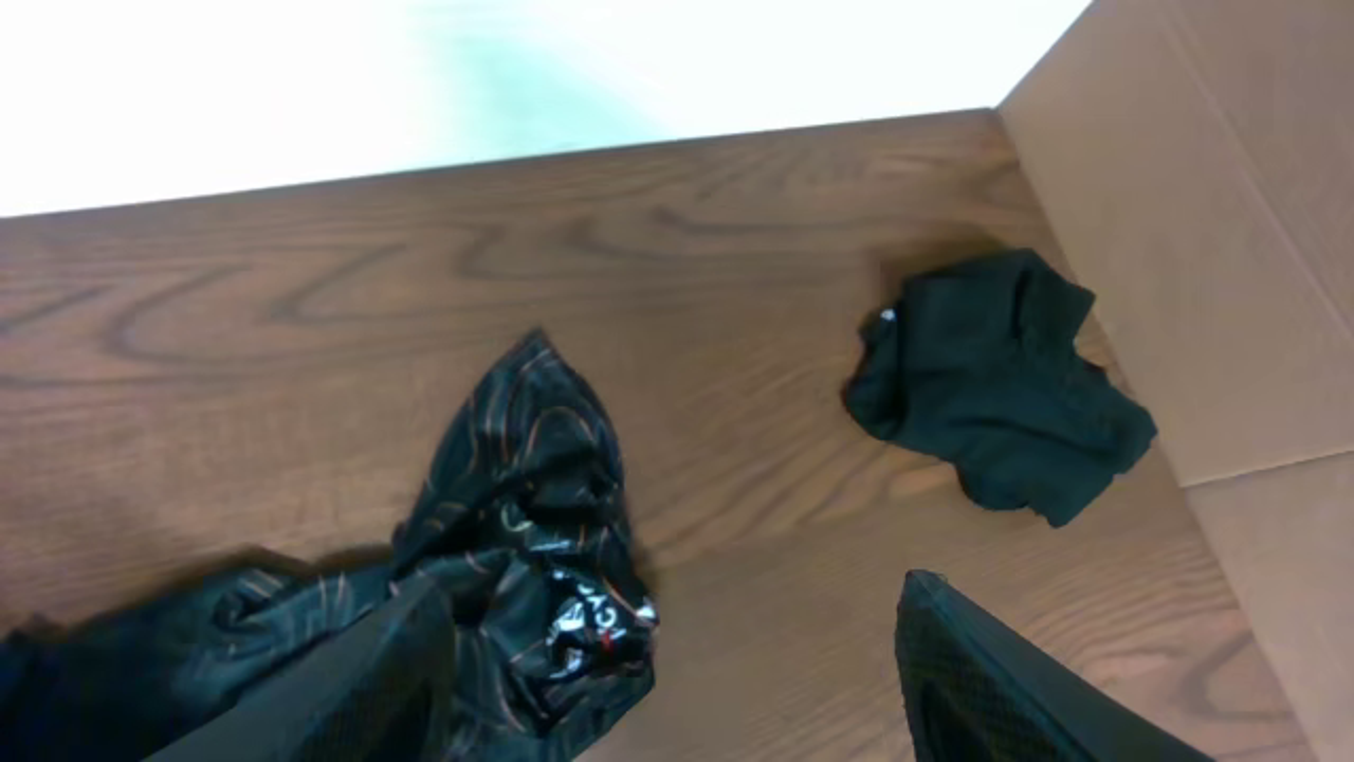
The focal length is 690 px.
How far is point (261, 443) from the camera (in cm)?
46.3
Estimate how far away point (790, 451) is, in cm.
53.6
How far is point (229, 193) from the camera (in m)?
0.517
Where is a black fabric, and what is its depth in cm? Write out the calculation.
Position in the image: (976, 390)
Endpoints: (896, 303), (1129, 469)
Size in pixels = √((1129 - 896)² + (469 - 303)²) = 286 px
Actual size ≈ 21.9 cm
Depth = focal length · actual size / size in pixels = 690 · 21.9 / 286 = 52.8 cm
